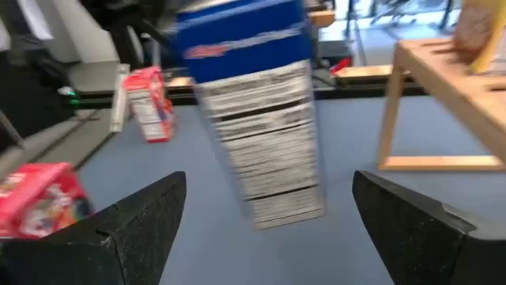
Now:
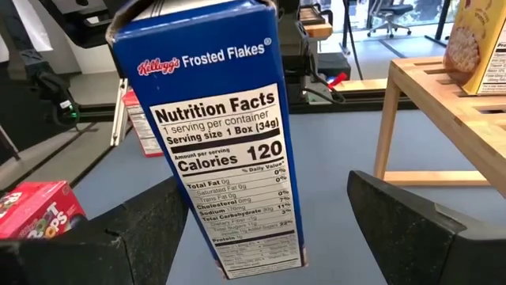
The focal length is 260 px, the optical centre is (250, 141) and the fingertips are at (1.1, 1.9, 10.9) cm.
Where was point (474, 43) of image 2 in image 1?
[486, 18]
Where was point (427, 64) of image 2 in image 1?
[435, 44]
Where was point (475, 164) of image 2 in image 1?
[482, 142]
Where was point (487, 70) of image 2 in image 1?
[497, 47]
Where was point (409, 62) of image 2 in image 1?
[417, 43]
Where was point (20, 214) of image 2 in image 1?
[23, 194]
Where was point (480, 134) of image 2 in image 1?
[489, 111]
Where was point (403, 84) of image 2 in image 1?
[410, 65]
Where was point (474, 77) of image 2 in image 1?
[484, 55]
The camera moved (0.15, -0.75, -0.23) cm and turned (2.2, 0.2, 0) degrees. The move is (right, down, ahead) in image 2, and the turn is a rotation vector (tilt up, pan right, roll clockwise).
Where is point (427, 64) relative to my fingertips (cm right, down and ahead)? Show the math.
In image 1: (435, 44)
Lens distortion: small
Without the rotation = (435, 44) rotated by (-2.2, -0.2, 0) degrees = (431, 55)
Disparity in y = 55 − 64 = -9 px, too small to triangulate
Estimated depth ≈ 25.5 cm
Right of the camera ≈ 17.6 cm
Down from the camera ≈ -7.7 cm
From the fingertips = (right, down, depth) − fingertips = (17.6, -7.7, 25.5) − (1.1, 1.9, 10.9) = (16.5, -9.6, 14.6) cm
Between the fingers? no
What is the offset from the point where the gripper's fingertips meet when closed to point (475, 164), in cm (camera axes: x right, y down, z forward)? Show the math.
In image 1: (482, 142)
Lens distortion: small
Without the rotation = (482, 142) rotated by (-2.2, -0.2, 0) degrees = (481, 152)
Disparity in y = 152 − 164 = -12 px
Pixels from centre = 152 − 141 = 11 px
Depth = (focal length × move down − pixels from centre × move ahead) / disparity = (260 × (-0.75) − 11 × (-0.23)) / (-12) = (-195 − (-2.53)) / (-12) = -192.47 / (-12) = 16.0 cm
Right of the camera ≈ 14.1 cm
Down from the camera ≈ 1.4 cm
From the fingertips = (right, down, depth) − fingertips = (14.1, 1.4, 16.0) − (1.1, 1.9, 10.9) = (13.0, -0.5, 5.1) cm
Between the fingers? no
